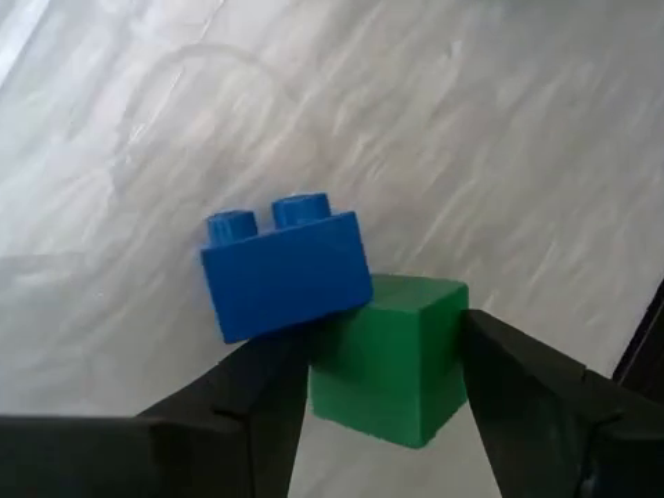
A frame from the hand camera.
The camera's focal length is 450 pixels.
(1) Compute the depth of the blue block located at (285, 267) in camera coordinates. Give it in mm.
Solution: approx. 82 mm
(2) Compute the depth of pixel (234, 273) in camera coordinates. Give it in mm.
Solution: approx. 80 mm
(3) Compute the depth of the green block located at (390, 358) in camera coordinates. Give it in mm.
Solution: approx. 88 mm
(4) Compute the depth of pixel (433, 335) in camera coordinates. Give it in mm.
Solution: approx. 90 mm
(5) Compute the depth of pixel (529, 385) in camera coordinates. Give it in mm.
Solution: approx. 70 mm
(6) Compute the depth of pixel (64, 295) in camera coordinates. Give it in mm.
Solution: approx. 101 mm
